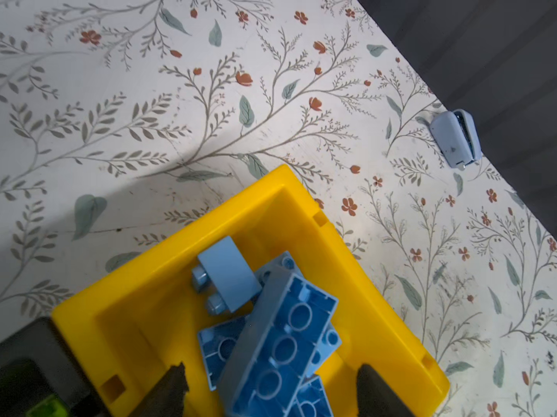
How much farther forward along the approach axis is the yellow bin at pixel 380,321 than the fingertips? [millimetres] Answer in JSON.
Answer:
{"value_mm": 35}
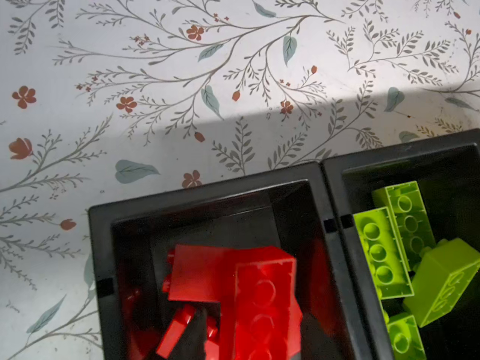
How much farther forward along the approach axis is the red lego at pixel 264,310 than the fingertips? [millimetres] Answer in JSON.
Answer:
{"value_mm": 31}
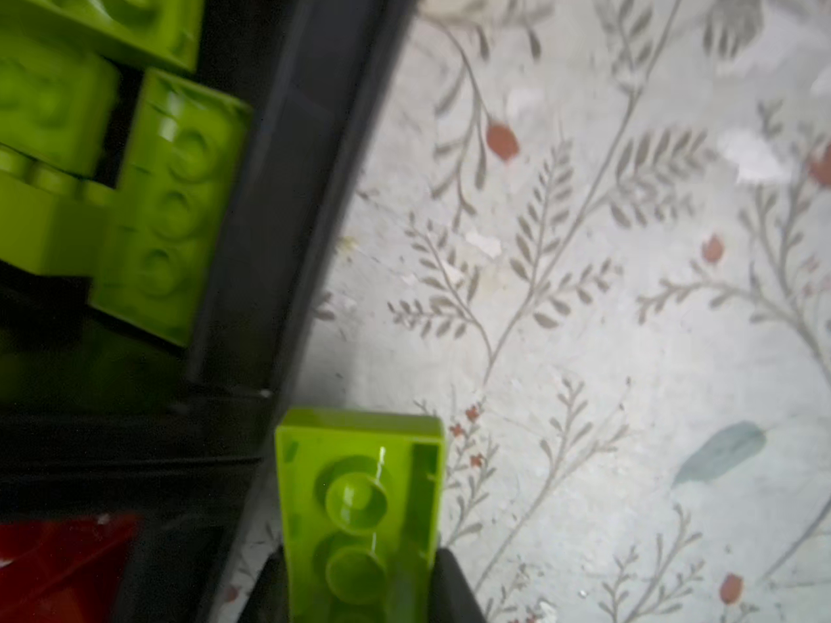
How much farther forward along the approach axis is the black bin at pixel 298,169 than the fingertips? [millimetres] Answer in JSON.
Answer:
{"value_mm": 34}
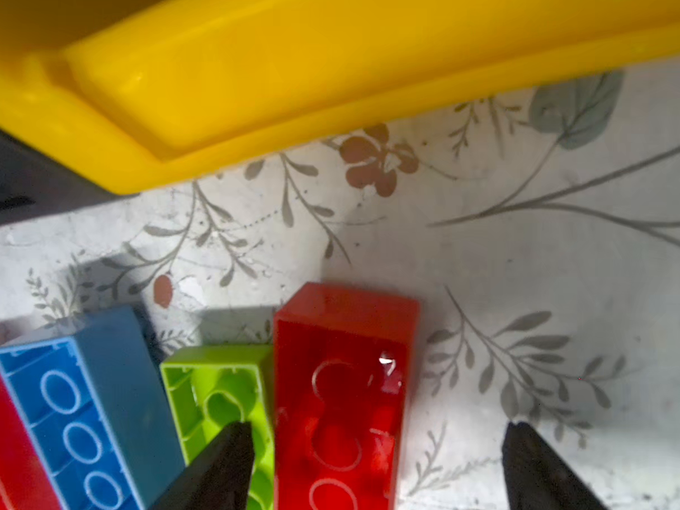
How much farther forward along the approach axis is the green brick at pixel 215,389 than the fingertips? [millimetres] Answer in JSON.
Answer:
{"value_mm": 16}
